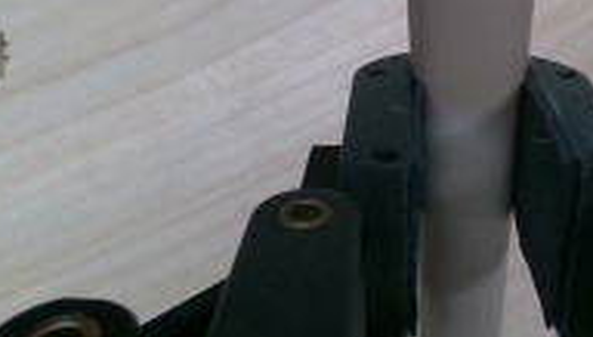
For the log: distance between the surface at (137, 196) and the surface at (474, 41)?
approx. 13.2 centimetres
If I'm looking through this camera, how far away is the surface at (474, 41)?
approx. 8.6 centimetres
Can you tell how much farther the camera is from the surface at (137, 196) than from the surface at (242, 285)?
approx. 13.1 centimetres
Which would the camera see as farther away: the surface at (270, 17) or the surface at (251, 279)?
the surface at (270, 17)
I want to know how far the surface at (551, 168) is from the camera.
approx. 8.4 centimetres
